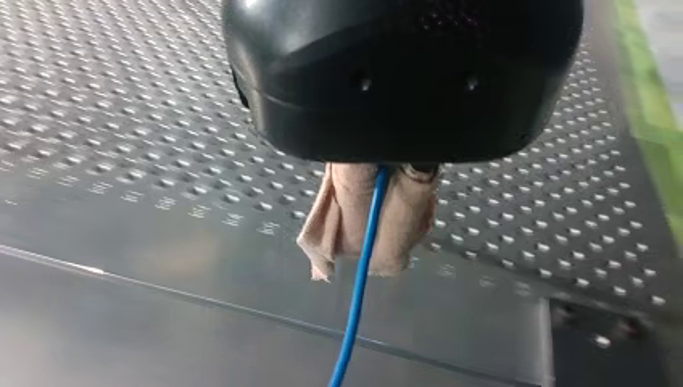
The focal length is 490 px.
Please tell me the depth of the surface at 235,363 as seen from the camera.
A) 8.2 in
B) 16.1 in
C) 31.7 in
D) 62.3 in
A
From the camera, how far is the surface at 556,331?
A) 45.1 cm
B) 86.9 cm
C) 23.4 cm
C
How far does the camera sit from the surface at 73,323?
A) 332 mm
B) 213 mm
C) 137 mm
B
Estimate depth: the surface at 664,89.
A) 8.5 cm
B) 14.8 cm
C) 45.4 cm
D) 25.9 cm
C
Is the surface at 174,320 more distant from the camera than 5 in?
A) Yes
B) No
A
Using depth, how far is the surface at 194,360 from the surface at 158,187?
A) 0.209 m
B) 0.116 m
B
